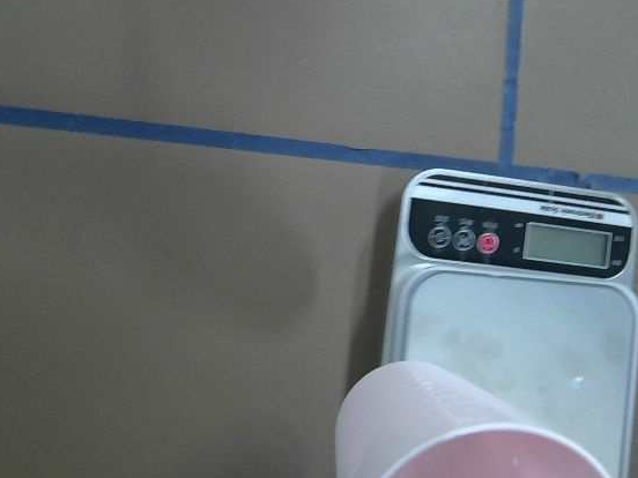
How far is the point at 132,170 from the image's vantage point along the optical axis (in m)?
0.300

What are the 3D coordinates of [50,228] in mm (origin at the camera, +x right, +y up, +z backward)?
(-148, 6, -292)

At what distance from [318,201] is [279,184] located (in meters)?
0.025

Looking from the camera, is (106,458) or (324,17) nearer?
(106,458)

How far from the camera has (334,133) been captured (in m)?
0.319

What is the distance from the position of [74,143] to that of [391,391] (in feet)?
0.710

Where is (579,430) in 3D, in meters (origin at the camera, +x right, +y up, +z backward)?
(0.146, -0.107, -0.303)

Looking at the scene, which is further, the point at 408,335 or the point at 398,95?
the point at 398,95

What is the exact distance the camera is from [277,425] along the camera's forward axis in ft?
1.017

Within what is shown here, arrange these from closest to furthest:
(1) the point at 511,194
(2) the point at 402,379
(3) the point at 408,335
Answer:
(2) the point at 402,379 → (3) the point at 408,335 → (1) the point at 511,194

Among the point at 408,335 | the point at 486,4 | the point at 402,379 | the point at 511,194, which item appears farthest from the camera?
the point at 486,4

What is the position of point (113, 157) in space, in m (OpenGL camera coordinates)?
(-0.114, 0.045, -0.298)

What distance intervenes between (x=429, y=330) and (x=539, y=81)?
0.572 ft

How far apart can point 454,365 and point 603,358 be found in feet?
0.290

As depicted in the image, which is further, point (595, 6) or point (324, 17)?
point (595, 6)

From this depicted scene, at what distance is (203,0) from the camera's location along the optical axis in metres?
0.308

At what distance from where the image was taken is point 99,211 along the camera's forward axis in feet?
0.974

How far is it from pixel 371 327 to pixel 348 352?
0.067 ft

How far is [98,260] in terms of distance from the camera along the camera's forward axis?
296 millimetres

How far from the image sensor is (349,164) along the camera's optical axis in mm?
320

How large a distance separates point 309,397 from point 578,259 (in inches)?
7.01

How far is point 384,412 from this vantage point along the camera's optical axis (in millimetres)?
191

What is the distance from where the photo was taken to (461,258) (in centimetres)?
30.9
